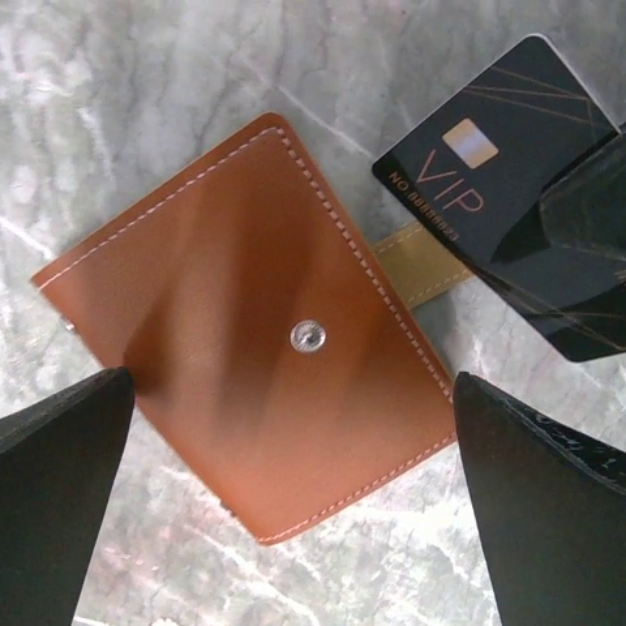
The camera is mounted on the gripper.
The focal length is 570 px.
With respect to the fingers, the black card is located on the right.
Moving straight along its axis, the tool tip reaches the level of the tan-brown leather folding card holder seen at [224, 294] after 16 millimetres.
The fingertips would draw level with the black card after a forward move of 42 millimetres.
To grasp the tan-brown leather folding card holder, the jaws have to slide left.
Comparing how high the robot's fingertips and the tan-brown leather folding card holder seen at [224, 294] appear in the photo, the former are lower.
